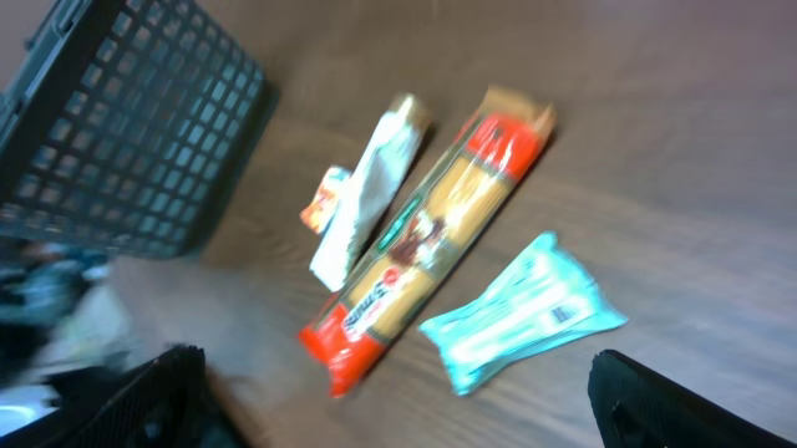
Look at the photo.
1. If a tag for the gripper must sit beside it facing away from the small teal packet at pixel x=541, y=306, should it go on the gripper's right or left side?
left
2. If every pixel's x is replaced by image width minus x, does the small teal packet at pixel x=541, y=306 then sit to the right or left of the gold cap at pixel x=407, y=106?
left
